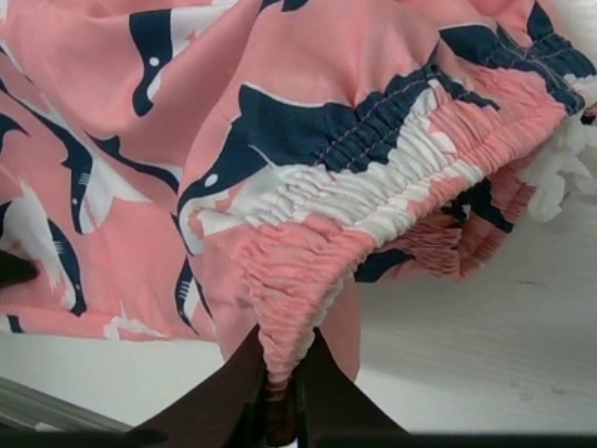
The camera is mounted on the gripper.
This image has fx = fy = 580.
### Please compare the point at x=330, y=205 and the point at x=312, y=40 and say which is nearer to the camera.
The point at x=330, y=205

### Which is farther out, the point at x=330, y=95 or the point at x=46, y=28?
The point at x=46, y=28

### Depth ordering question: the point at x=418, y=66 in front of the point at x=57, y=266 relative to the camera?
Yep

### Find the distance between the point at x=14, y=18 and the camera.
26.2 cm

### Give me the direct distance from the point at x=46, y=28 to the point at x=57, y=266.
21.9 cm

### How far would I have to move to get from the point at x=312, y=40 to the point at x=330, y=95 in a straight line?
2.0 cm

